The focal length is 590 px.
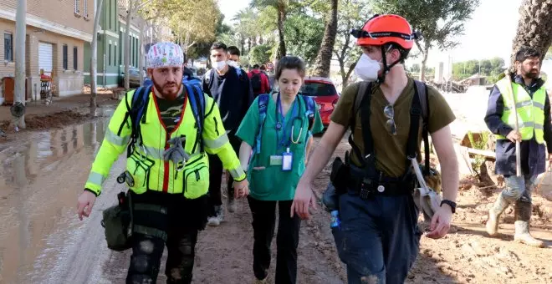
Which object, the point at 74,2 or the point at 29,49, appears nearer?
the point at 29,49

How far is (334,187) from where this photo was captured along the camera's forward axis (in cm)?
310

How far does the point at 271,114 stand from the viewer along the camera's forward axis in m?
4.18

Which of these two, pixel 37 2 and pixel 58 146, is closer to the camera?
pixel 58 146

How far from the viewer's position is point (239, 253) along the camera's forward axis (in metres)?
5.27

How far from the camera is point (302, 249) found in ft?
18.1

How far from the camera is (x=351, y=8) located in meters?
35.0

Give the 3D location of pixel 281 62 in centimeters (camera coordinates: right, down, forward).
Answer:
(4, -59, 431)

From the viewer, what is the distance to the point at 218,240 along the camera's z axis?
5.65 metres

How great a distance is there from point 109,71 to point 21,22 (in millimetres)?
28305

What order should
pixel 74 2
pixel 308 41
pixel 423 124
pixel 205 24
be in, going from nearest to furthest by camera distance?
pixel 423 124 < pixel 74 2 < pixel 308 41 < pixel 205 24

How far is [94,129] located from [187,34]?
48.8 meters

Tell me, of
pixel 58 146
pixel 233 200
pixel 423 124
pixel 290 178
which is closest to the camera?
pixel 423 124

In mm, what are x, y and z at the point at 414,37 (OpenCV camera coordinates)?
(720, -546, 3045)

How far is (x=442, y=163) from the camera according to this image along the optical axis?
2936mm

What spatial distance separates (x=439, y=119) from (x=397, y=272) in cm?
80

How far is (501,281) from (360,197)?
2431 mm

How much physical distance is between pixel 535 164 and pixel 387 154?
3234 mm

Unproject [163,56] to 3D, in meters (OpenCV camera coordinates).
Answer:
(-0.64, -0.49, 3.33)

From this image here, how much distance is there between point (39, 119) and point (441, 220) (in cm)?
1516

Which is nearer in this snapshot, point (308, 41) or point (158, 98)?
point (158, 98)

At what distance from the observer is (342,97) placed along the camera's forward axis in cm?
304

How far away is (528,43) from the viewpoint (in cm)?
804
